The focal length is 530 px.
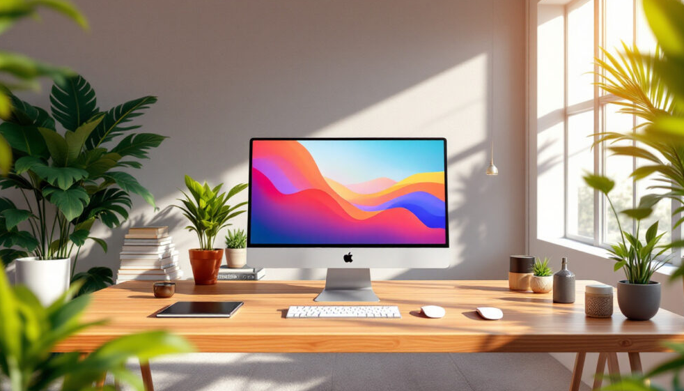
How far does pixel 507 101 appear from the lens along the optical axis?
143 inches

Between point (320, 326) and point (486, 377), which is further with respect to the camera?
point (486, 377)

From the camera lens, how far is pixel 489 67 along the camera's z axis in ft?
11.9

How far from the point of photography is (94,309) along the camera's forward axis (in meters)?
1.71

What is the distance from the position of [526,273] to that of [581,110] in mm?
1699

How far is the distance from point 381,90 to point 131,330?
2608 mm

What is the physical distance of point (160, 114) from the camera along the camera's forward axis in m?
3.65

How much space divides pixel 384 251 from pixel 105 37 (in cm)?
280

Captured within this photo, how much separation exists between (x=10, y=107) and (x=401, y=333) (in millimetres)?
2571

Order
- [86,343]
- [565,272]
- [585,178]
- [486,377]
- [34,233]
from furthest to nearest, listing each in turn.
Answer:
[34,233] > [486,377] > [565,272] > [86,343] > [585,178]

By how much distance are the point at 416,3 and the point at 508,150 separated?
1189 mm

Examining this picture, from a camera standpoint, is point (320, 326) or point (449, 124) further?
point (449, 124)

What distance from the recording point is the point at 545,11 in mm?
3479

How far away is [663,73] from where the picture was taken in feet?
1.52

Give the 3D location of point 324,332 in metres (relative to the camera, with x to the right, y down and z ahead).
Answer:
(-0.04, 0.36, 1.40)

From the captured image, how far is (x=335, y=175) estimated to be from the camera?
195 cm

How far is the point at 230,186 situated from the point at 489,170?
1.71 metres

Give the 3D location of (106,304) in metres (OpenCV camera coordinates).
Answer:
(-0.80, 0.37, 1.80)

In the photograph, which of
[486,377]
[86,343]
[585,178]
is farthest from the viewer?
[486,377]

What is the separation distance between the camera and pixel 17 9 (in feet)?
1.49

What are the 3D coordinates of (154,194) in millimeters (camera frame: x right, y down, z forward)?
(-1291, -10, 3652)

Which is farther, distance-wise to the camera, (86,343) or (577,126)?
(577,126)

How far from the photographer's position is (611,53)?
9.85ft
